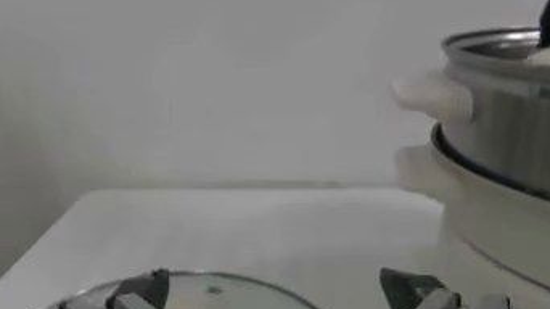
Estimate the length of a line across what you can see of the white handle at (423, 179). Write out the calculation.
Actual size ≈ 2.8 cm
Edges: (409, 191), (440, 166)
Size in pixels = √((440 - 409)² + (191 - 166)²) = 40 px
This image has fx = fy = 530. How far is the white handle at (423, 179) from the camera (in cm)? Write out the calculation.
Distance from the camera = focal length × actual size / size in pixels = 530 × 2.8 / 40 = 37.1 cm
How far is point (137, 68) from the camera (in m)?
0.689
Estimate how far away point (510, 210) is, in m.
0.308
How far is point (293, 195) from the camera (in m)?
0.691
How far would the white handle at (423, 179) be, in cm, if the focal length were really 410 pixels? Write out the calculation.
Distance from the camera = focal length × actual size / size in pixels = 410 × 2.8 / 40 = 28.7 cm
